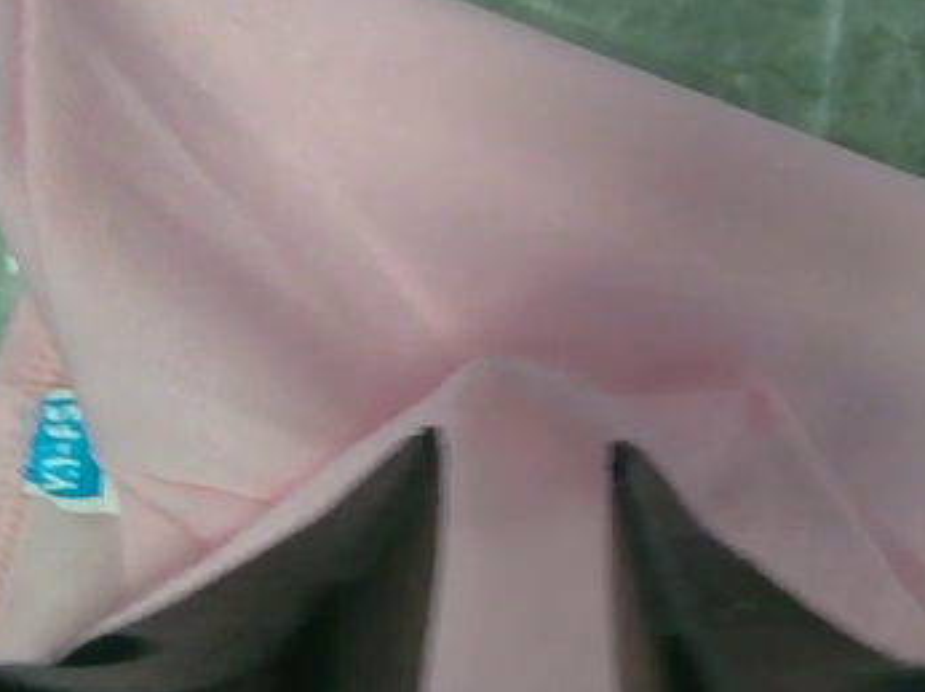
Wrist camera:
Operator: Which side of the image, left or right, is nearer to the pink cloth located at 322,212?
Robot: Left
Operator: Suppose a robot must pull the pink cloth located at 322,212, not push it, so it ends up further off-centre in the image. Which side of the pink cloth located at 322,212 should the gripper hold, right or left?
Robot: Left
